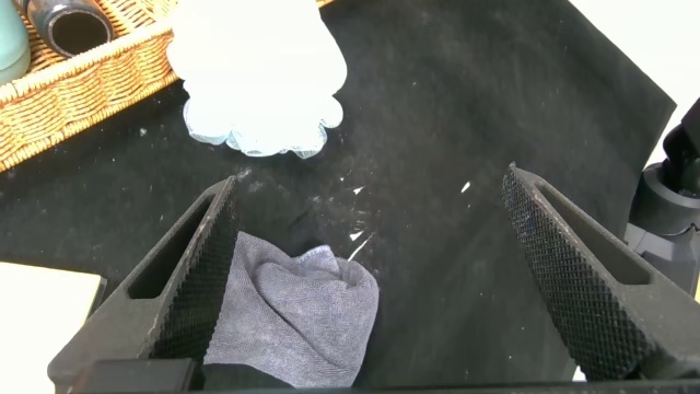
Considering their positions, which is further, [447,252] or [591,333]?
[447,252]

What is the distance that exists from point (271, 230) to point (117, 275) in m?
0.114

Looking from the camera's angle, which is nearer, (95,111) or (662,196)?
(95,111)

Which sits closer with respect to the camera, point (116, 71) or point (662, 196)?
point (116, 71)

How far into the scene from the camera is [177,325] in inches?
2.98

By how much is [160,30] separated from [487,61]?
1.346 feet

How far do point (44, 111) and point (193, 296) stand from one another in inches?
9.59

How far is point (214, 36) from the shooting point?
25.7 cm

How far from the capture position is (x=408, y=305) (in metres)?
0.311

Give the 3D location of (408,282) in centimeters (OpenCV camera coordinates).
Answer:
(5.9, 7.9, 32.0)

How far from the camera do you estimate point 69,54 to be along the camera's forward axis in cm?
27.2

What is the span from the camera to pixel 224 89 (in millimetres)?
264

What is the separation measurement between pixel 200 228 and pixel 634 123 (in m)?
0.697

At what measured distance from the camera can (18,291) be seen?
0.212 m

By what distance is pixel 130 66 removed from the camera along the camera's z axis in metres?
0.268

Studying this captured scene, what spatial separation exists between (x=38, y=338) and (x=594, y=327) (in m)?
0.274

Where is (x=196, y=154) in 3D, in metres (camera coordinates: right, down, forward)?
(-0.125, -0.035, 0.301)

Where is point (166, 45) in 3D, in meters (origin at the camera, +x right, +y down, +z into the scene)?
(-0.142, -0.121, 0.282)

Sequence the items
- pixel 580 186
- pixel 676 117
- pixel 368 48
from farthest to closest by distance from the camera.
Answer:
pixel 676 117
pixel 580 186
pixel 368 48

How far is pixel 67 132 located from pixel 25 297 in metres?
0.124

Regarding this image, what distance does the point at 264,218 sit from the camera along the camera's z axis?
29.9 cm

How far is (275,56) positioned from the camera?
267mm

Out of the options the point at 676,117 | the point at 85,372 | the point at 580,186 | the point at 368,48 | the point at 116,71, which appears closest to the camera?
the point at 85,372
